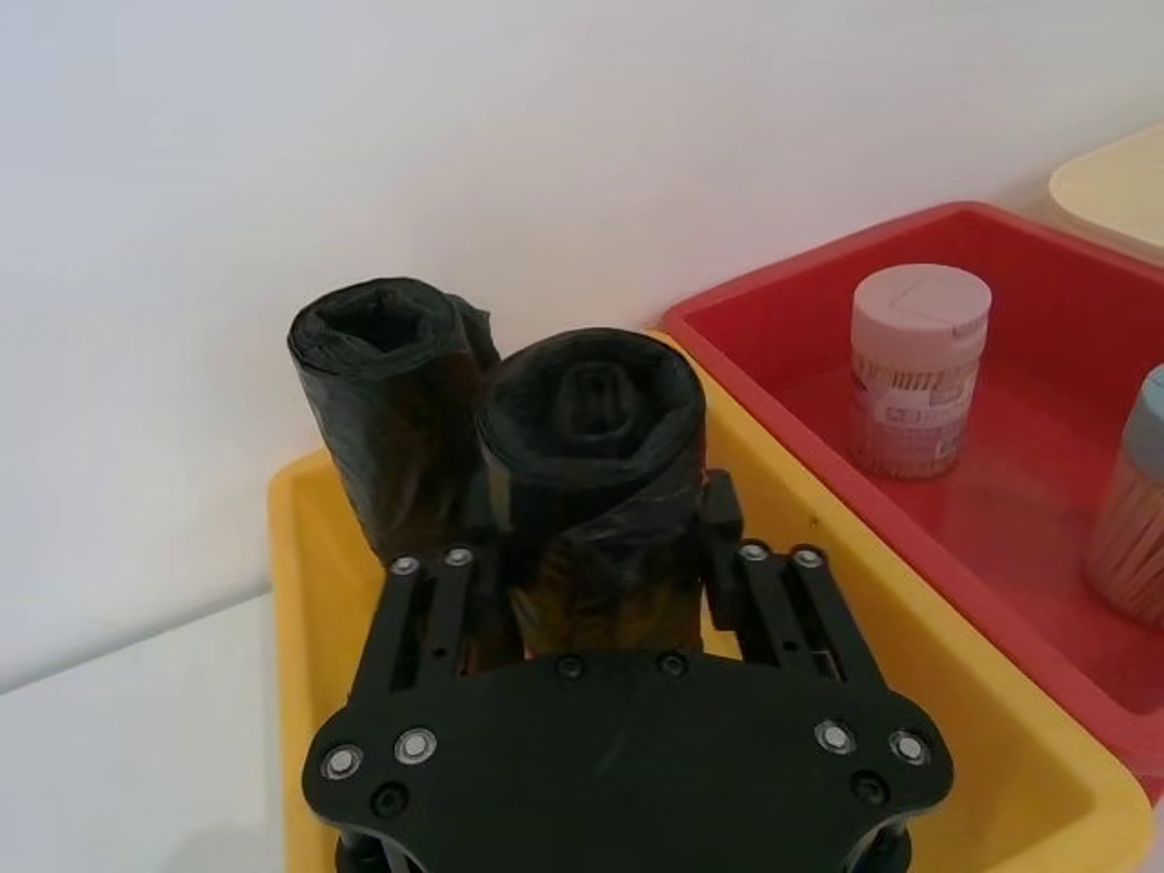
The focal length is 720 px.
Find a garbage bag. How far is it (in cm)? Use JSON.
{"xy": [393, 355], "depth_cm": 16.5}
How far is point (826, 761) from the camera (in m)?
0.10
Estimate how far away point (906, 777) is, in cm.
9.9
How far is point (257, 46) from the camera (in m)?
0.22
